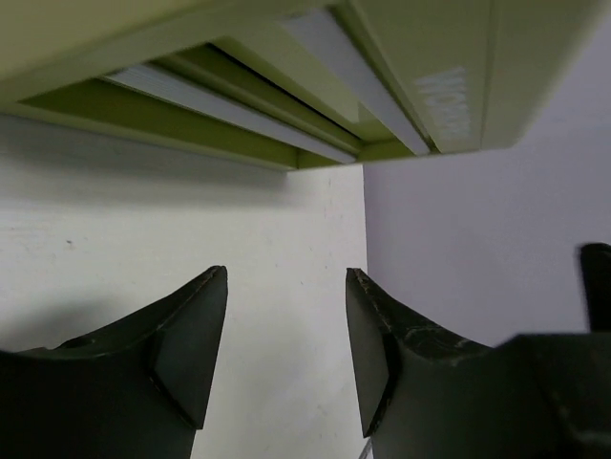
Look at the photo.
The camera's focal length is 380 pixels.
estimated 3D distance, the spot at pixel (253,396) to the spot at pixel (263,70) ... 25.5 cm.
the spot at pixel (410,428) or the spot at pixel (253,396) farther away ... The spot at pixel (253,396).
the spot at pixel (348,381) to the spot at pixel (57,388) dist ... 52.9 cm.
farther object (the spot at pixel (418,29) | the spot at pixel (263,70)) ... The spot at pixel (263,70).
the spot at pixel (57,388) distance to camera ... 4.9 cm.
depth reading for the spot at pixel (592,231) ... 54.4 cm.
